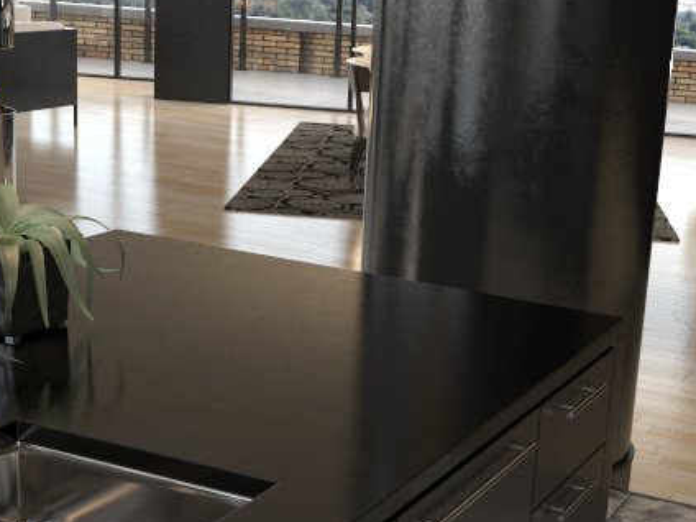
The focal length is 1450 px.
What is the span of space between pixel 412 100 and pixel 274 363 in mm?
1673

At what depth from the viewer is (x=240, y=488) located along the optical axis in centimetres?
190

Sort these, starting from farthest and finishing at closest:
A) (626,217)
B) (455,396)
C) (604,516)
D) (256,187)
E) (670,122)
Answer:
(670,122) > (256,187) > (626,217) > (604,516) > (455,396)

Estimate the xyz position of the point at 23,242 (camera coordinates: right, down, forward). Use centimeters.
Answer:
(-52, -3, 240)

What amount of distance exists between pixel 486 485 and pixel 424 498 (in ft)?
0.60

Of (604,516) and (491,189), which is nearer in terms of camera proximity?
(604,516)

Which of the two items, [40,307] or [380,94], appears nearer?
[40,307]

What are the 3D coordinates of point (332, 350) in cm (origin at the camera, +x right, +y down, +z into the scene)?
(-3, 15, 244)

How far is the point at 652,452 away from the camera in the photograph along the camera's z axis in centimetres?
506

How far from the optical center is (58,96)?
11217 millimetres

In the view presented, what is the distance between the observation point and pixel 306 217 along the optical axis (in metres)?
8.66

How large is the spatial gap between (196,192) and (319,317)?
665cm

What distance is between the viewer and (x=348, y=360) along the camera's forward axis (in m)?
2.39

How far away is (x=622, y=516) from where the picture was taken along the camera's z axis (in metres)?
3.93

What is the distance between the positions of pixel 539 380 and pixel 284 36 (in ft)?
36.3

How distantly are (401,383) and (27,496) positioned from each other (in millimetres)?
594

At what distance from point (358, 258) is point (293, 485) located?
586 cm

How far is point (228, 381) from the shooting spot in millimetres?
2256

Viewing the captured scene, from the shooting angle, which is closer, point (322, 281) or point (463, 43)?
point (322, 281)

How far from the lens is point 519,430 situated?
226 centimetres

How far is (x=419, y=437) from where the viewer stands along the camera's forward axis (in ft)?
6.73

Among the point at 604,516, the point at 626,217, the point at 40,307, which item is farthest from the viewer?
the point at 626,217

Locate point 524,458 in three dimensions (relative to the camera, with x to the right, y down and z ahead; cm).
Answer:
(28, 32, 230)
